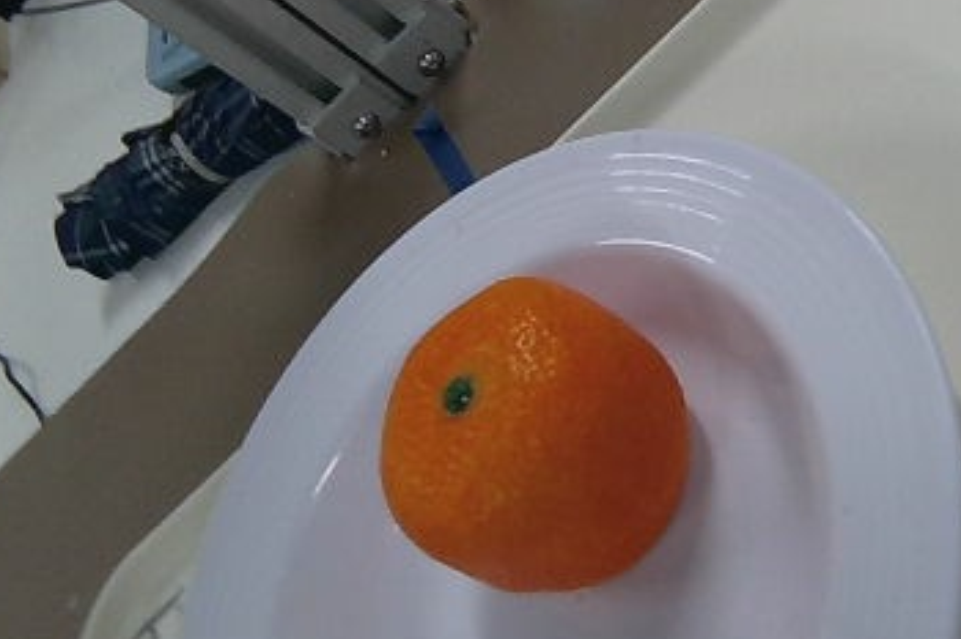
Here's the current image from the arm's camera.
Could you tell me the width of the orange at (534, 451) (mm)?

70 millimeters

